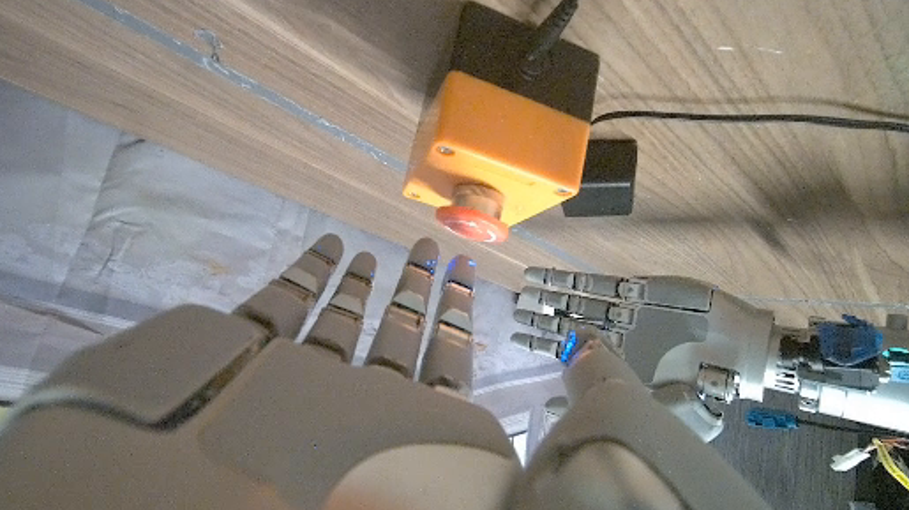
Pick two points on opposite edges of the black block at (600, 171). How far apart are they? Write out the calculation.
Actual size ~ 5.0 cm
Edge pixels: (600, 140), (600, 216)
Apparent size = 216 - 140 = 76 px
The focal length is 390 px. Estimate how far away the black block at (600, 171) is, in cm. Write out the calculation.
Depth = focal length * actual size / apparent size = 390 * 5.0 / 76 = 25.7 cm
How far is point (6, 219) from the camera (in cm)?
40.8
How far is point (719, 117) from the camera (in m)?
0.202
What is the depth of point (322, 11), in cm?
20.4
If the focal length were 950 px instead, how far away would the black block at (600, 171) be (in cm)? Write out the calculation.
Depth = focal length * actual size / apparent size = 950 * 5.0 / 76 = 62.5 cm
